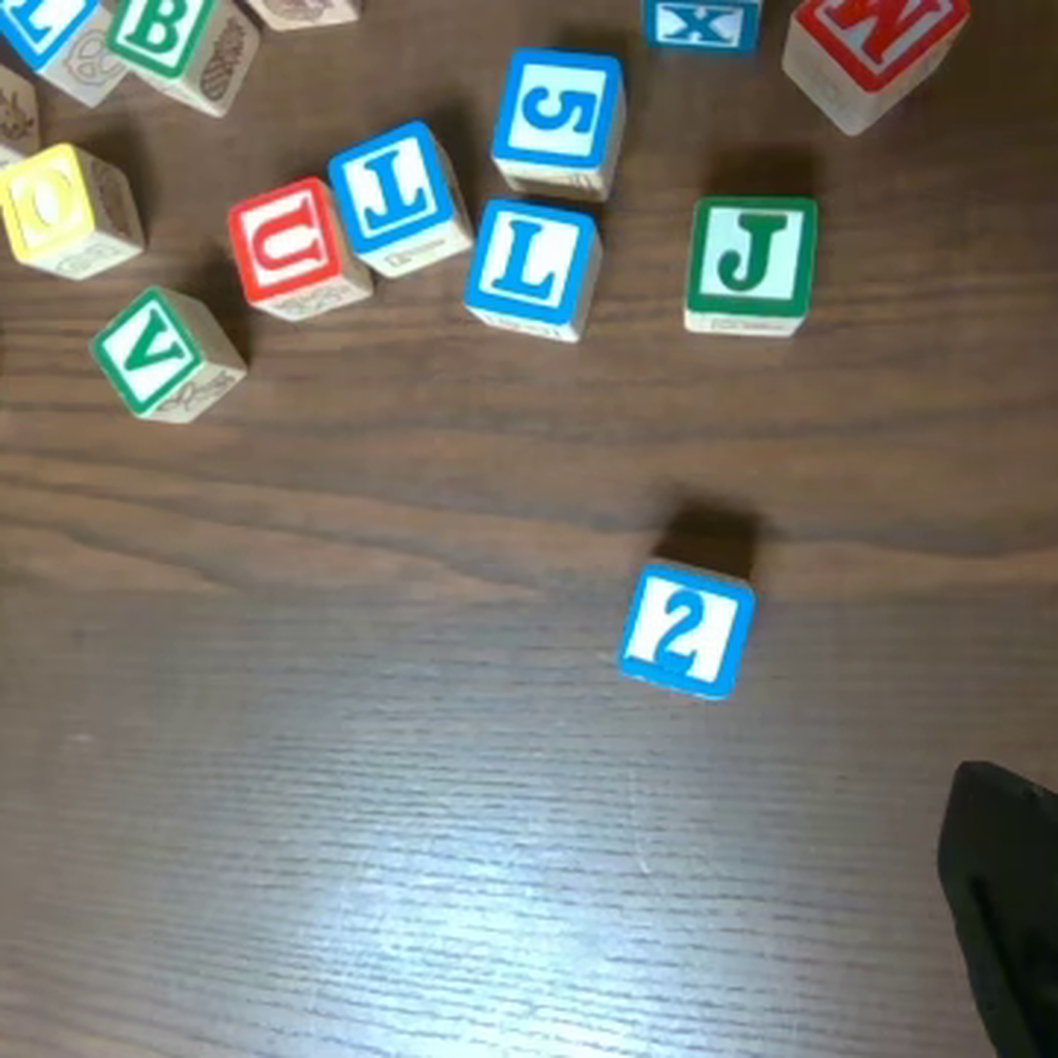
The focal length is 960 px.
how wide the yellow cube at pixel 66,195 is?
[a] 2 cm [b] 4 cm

b

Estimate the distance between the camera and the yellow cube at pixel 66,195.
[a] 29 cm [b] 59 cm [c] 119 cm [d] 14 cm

a

